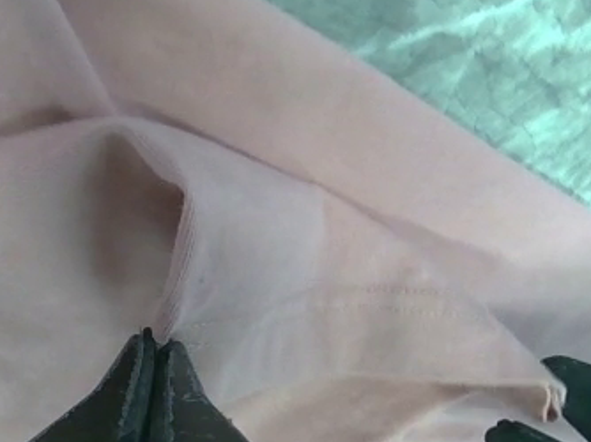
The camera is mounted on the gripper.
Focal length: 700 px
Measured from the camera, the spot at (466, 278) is 24.4 cm away.
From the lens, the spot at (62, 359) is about 18.8 cm away.
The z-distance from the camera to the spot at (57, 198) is 16.6 cm.
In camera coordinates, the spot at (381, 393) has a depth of 22.9 cm.
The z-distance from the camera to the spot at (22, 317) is 17.6 cm.
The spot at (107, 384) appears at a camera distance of 10.8 cm.
